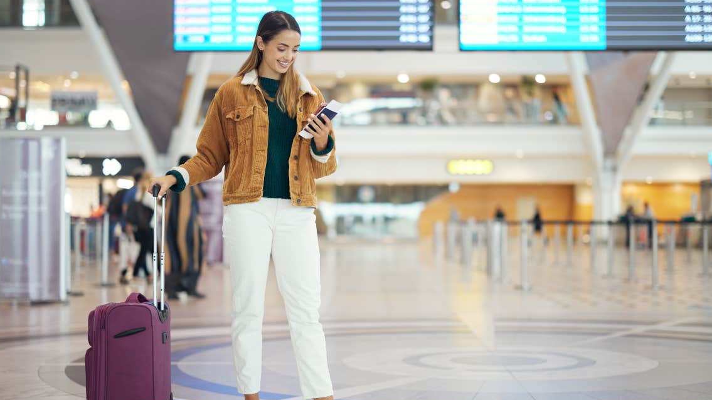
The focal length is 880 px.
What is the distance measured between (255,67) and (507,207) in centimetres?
4021

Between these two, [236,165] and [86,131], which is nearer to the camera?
[236,165]

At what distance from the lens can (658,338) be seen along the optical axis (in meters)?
6.69

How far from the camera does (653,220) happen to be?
13.3m

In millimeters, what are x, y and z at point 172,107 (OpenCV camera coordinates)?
(-4938, -2486, 23716)

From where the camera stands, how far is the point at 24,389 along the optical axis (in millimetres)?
4623

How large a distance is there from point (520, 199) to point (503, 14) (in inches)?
1308

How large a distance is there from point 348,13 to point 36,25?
79.2 ft

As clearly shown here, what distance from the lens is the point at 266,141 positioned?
3590 millimetres

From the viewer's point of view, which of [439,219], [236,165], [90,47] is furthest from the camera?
[439,219]

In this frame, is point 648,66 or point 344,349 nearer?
point 344,349

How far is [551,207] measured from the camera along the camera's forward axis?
42.5 metres

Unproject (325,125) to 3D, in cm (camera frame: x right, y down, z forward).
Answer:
(-12, -29, 340)

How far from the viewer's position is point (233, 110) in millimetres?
3630

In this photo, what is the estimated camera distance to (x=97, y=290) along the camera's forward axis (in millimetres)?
11953

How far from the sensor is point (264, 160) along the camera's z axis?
11.7ft

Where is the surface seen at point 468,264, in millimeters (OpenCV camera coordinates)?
(2026, 1153, 15787)

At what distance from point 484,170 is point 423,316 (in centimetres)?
2816

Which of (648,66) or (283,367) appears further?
(648,66)

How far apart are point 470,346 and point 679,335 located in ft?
6.07

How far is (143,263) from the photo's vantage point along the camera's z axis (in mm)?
13288

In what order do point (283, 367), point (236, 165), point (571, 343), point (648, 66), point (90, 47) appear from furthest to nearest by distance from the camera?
1. point (90, 47)
2. point (648, 66)
3. point (571, 343)
4. point (283, 367)
5. point (236, 165)

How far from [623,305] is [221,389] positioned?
603 centimetres
